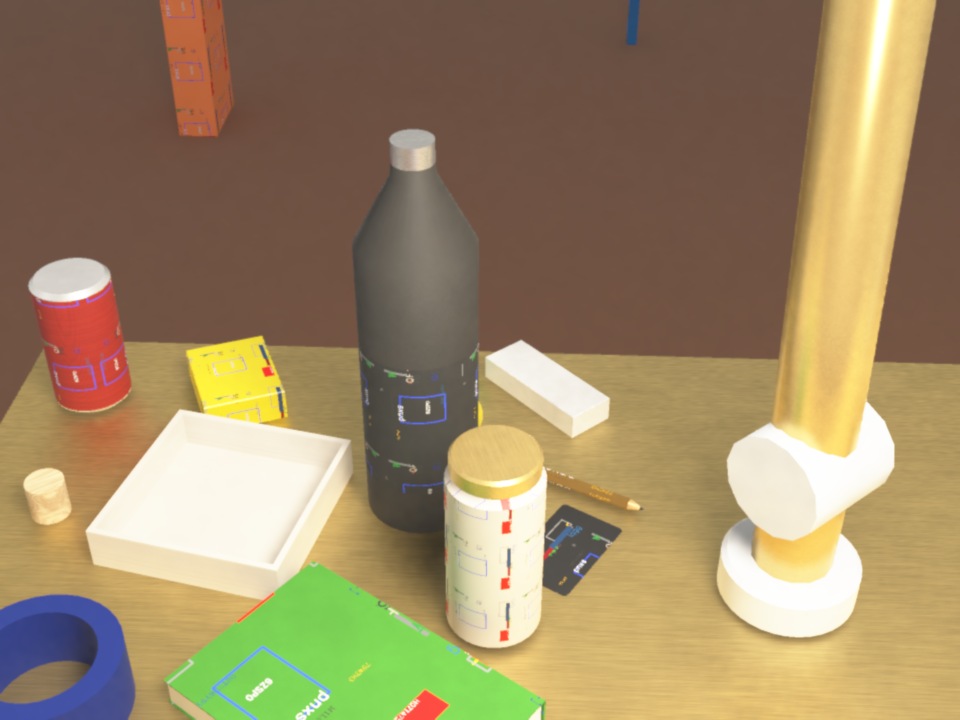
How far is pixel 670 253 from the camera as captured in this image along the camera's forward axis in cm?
315.2

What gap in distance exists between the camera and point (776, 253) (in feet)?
10.35

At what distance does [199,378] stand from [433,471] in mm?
266

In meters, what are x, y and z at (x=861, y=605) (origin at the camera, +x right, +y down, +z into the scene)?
(0.276, 0.178, 0.902)

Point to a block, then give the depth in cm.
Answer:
(547,388), 107.9 cm

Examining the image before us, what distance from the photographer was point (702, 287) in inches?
118.89

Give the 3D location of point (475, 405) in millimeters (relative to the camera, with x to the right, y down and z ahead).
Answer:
(-3, 34, 929)

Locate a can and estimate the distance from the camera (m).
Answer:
[81, 334], 1.036 m

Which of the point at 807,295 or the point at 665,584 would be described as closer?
the point at 807,295

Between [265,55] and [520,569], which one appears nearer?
[520,569]

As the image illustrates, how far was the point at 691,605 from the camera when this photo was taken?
90.2 cm

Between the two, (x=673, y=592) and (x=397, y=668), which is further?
(x=673, y=592)

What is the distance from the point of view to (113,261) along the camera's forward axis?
3112 millimetres

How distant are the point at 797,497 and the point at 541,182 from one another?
2.73m

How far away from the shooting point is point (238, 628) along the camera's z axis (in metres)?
0.85

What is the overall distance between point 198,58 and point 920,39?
315.5 cm

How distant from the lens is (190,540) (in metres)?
0.95

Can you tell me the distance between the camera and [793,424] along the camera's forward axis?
0.80m

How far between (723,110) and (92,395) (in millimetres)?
3109
